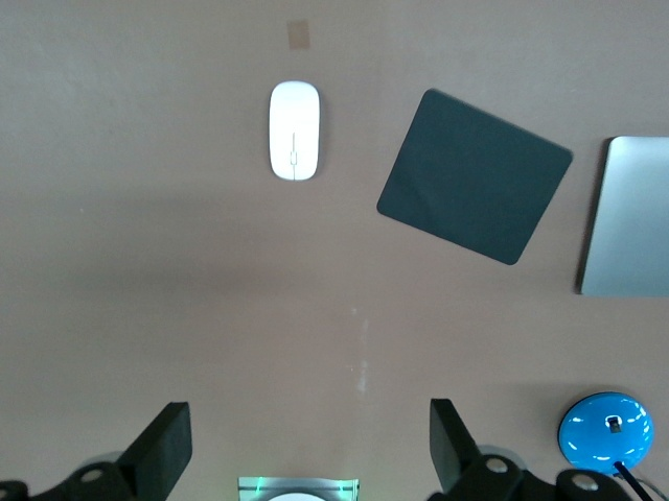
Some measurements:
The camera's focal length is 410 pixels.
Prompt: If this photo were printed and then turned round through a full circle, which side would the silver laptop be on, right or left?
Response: Right.

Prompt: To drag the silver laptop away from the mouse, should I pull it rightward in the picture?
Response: Yes.

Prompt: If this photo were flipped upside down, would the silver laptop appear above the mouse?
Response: Yes.

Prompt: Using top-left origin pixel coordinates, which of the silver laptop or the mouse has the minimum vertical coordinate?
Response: The mouse.

